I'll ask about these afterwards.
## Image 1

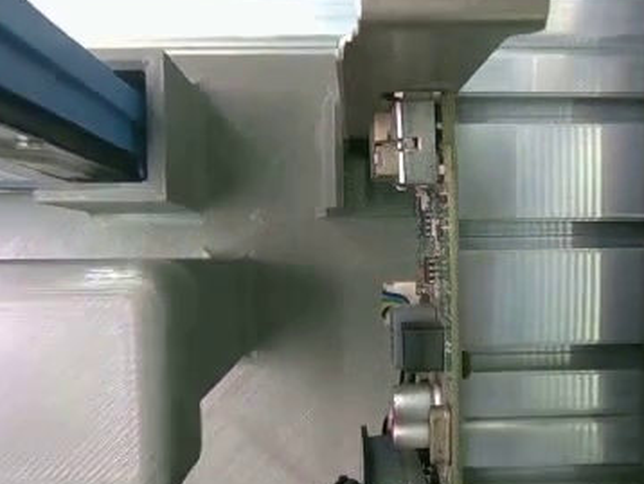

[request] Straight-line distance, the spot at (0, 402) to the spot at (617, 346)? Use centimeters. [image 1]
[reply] 19.4
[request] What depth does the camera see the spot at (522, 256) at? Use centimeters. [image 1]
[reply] 22.4
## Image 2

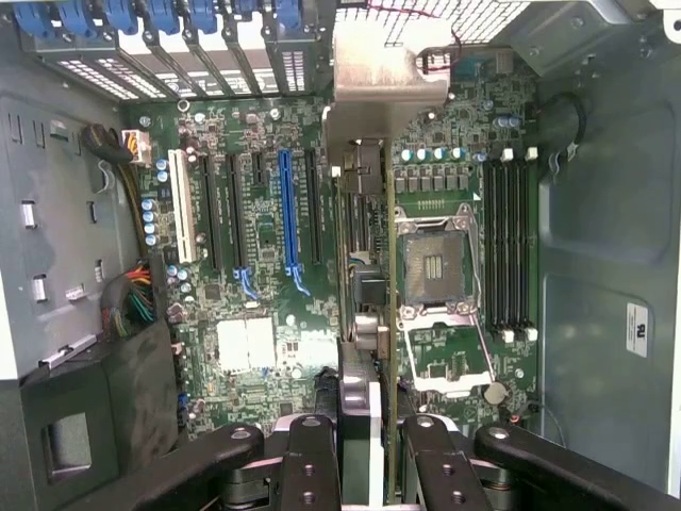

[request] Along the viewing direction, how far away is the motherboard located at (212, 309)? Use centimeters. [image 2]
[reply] 34.2
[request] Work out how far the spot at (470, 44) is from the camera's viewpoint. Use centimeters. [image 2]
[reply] 29.3
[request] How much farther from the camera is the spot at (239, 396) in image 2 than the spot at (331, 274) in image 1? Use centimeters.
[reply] 13.2
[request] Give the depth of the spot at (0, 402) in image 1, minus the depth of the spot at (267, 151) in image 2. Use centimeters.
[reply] -24.9
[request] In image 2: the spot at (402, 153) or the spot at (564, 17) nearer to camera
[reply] spot at (564, 17)
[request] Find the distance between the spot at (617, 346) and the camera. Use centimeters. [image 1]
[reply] 22.1
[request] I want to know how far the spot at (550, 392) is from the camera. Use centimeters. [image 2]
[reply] 35.0
